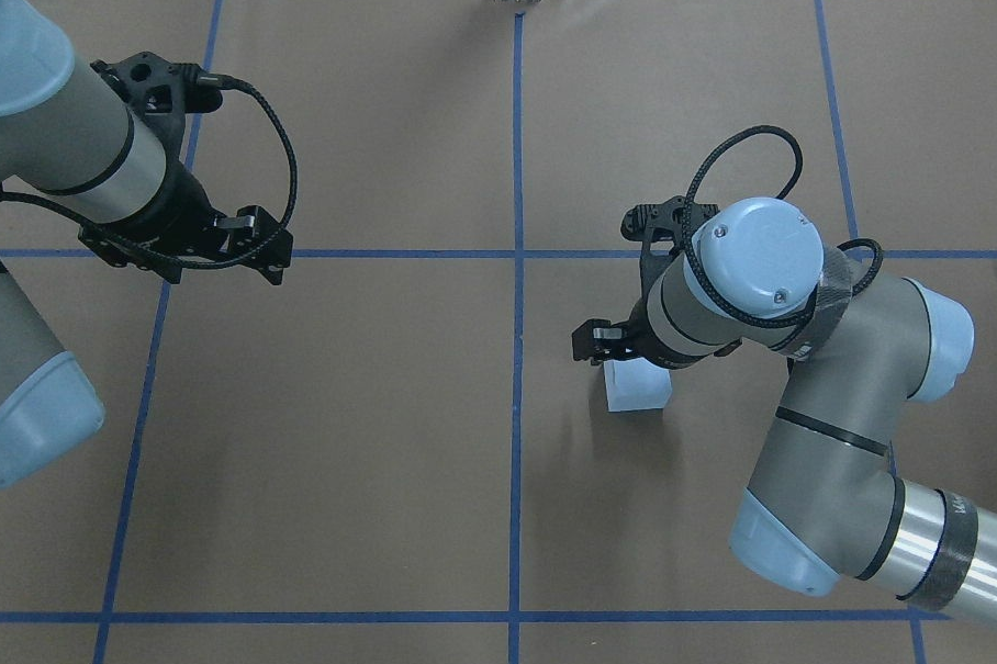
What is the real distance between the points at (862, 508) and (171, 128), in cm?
52.3
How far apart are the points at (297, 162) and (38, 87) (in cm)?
56.4
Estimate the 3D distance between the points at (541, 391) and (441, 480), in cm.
14.3
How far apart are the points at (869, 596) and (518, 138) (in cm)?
64.8
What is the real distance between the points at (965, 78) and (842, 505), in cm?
75.8
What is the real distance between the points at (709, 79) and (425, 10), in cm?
38.8
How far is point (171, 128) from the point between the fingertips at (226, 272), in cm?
17.6
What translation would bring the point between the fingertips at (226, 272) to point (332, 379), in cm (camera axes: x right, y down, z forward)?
4.8, 10.1, 17.0
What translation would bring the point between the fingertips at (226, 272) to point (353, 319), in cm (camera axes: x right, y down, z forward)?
6.5, 3.5, 19.2
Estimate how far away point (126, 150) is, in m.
0.46
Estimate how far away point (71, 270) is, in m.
0.89
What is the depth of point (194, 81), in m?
0.54
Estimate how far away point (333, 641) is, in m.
0.74
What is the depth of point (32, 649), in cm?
73.6
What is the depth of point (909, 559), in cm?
48.9
